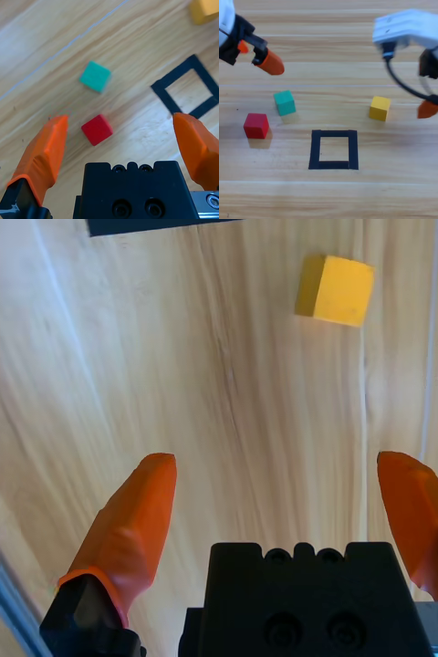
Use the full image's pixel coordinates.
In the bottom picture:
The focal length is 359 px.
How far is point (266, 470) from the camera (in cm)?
32.7
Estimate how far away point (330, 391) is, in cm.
31.3
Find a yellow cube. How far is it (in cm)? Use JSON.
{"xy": [335, 291], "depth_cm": 24.0}
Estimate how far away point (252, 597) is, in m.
0.07
